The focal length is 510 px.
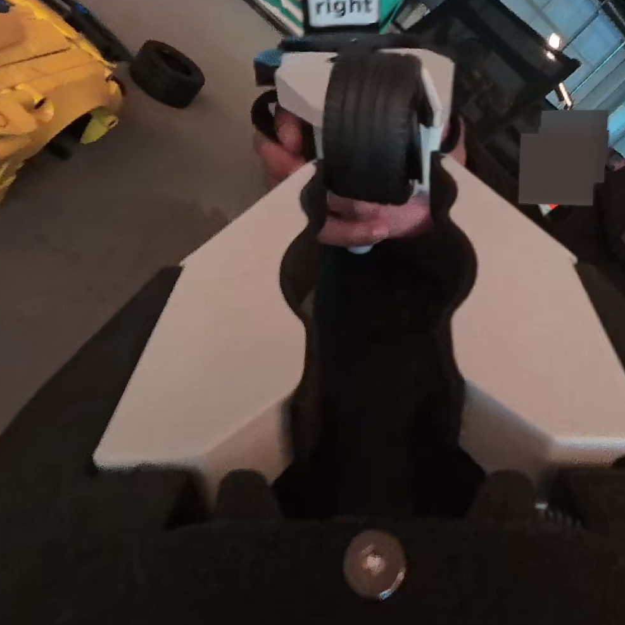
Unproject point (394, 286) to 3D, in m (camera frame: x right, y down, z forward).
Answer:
(0.054, -0.020, 0.323)

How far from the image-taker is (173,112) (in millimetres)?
334

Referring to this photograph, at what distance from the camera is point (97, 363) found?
8.3 centimetres

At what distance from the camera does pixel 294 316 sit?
0.086 meters

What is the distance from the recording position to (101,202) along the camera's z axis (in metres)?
0.242

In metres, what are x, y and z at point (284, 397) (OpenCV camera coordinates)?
(-0.003, 0.010, 0.075)

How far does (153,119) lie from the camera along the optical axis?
314 mm

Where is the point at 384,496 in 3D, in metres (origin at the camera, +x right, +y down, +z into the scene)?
(0.030, 0.066, 0.209)

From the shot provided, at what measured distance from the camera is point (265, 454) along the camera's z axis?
0.248 feet

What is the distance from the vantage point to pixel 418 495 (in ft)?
0.717

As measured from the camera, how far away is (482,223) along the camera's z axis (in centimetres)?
10.0

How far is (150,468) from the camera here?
0.071 meters
